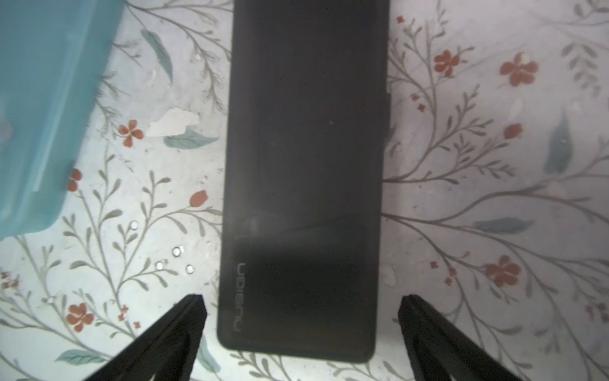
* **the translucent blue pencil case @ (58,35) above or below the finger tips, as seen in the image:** Above.
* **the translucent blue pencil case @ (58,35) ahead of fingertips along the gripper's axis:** 3 inches.
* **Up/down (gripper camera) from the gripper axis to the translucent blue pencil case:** Up.
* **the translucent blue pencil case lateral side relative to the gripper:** Left.
